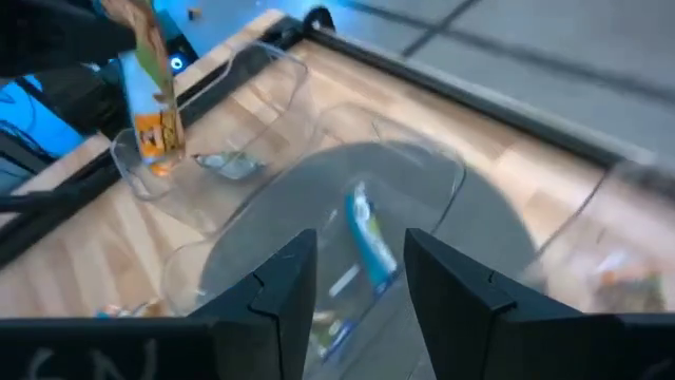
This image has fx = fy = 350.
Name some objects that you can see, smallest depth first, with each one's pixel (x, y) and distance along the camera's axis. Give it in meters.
clear plastic bin: [616, 254], 0.307 m
gray round mat: [408, 185], 0.412 m
clear plastic bin: [362, 164], 0.451 m
clear plastic bin: [250, 124], 0.569 m

